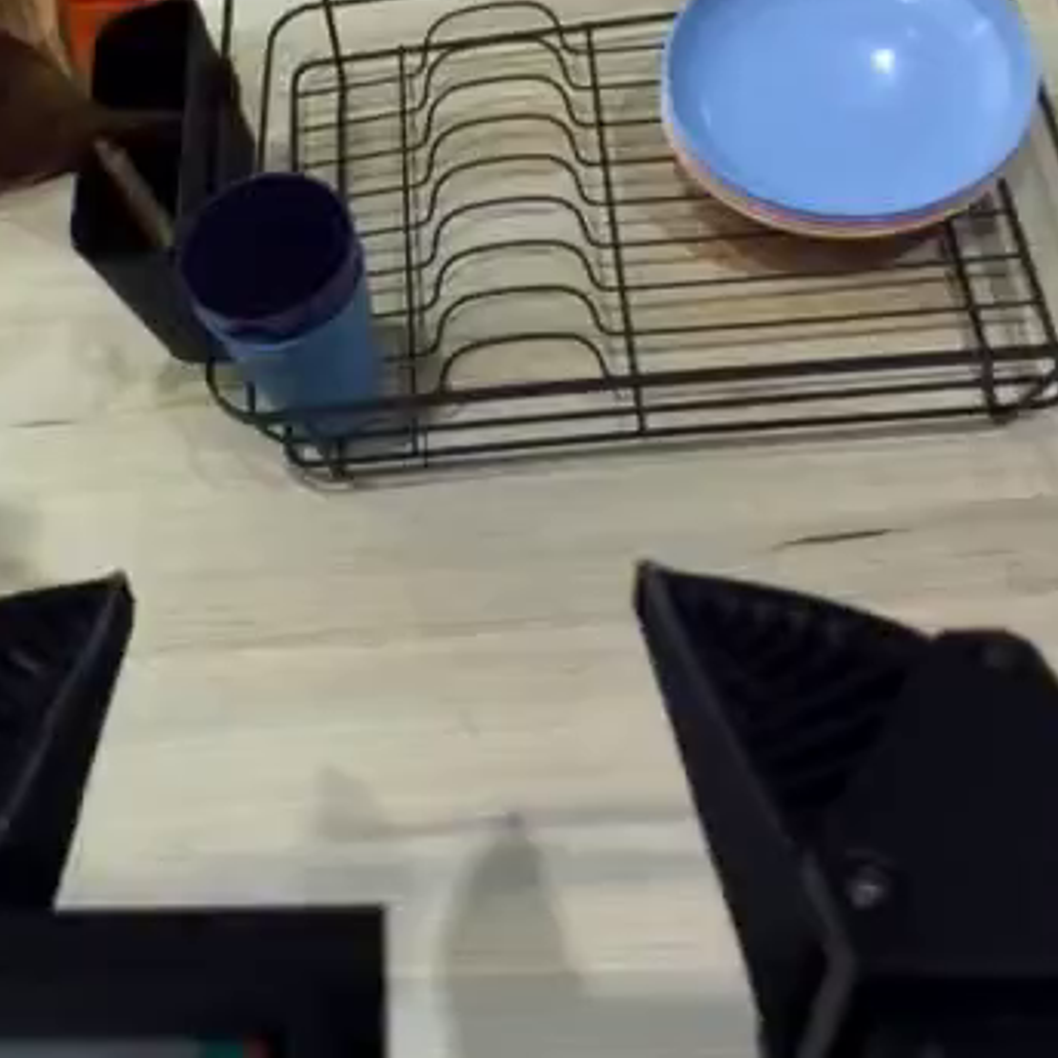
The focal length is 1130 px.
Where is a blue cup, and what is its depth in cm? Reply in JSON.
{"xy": [269, 253], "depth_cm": 49.8}
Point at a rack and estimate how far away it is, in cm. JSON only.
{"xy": [604, 318], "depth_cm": 58.1}
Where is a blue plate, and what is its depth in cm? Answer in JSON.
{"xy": [850, 63], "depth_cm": 58.3}
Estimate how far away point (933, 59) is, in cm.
57.0
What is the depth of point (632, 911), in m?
0.465
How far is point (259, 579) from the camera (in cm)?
55.5
